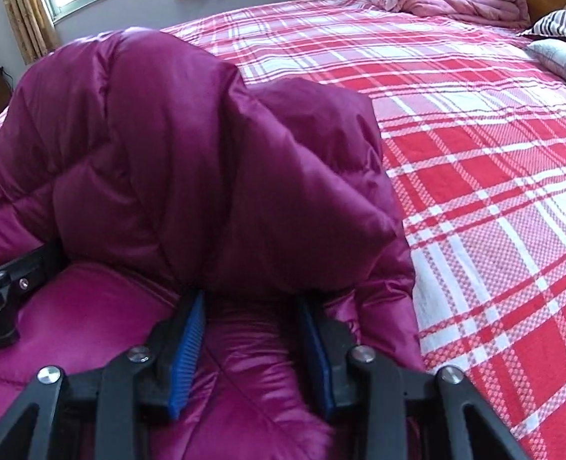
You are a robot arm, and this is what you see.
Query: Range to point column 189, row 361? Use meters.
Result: Around 0.083 m
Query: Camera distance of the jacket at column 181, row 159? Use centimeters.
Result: Around 9.8 cm
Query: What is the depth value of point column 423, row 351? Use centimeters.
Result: Around 11.1 cm
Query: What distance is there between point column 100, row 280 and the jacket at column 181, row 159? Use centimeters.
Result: Around 6.7 cm
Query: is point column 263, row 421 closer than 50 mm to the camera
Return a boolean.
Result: False
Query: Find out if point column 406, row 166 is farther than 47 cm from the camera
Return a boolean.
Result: False
